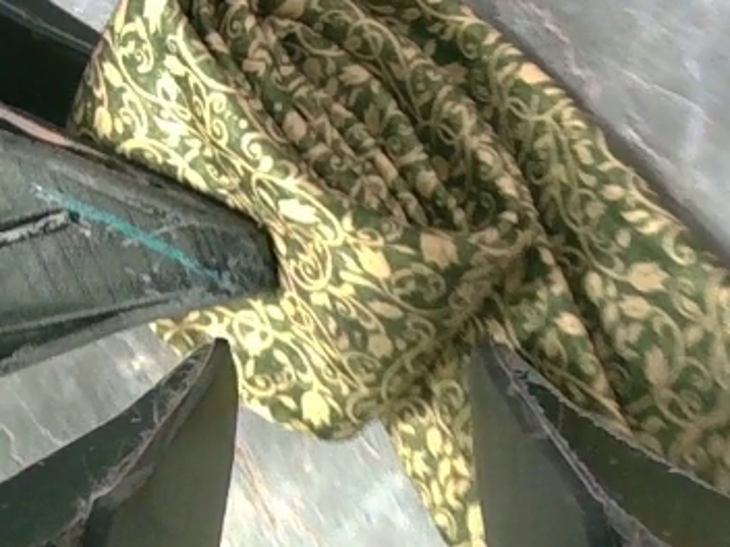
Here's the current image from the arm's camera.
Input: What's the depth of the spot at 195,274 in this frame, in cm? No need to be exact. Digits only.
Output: 16
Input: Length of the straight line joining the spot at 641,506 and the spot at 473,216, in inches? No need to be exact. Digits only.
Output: 3
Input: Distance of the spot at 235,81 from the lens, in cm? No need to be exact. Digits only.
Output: 14
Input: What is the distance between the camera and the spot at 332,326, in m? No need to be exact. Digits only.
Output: 0.15
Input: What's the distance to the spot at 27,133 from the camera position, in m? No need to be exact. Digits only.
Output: 0.15
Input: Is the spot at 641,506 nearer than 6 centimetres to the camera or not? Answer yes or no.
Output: No
